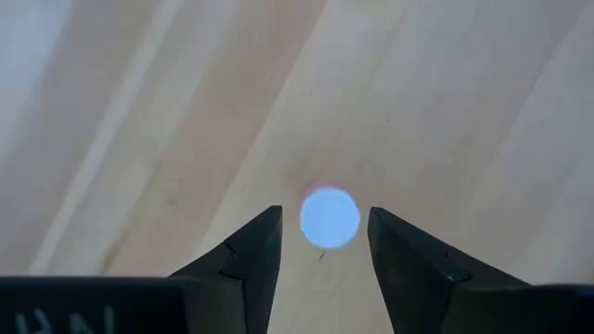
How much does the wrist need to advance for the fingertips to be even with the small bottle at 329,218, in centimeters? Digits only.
1.9
